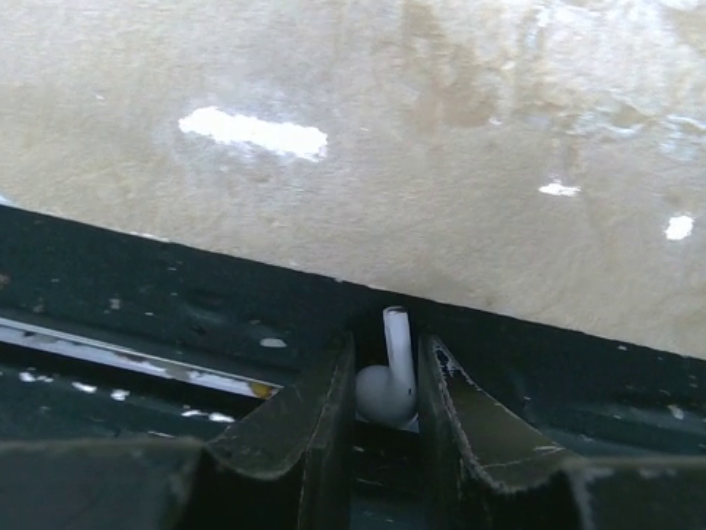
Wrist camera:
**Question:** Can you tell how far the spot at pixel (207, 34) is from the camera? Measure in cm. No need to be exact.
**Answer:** 11 centimetres

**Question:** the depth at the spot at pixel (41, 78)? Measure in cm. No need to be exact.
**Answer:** 12 centimetres

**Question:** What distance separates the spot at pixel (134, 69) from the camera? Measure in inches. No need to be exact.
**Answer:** 5 inches

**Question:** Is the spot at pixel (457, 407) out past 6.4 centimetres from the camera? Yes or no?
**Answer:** Yes

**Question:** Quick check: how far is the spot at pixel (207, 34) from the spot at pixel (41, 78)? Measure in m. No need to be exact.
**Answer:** 0.04 metres

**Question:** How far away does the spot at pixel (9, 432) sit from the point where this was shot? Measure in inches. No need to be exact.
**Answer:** 6 inches

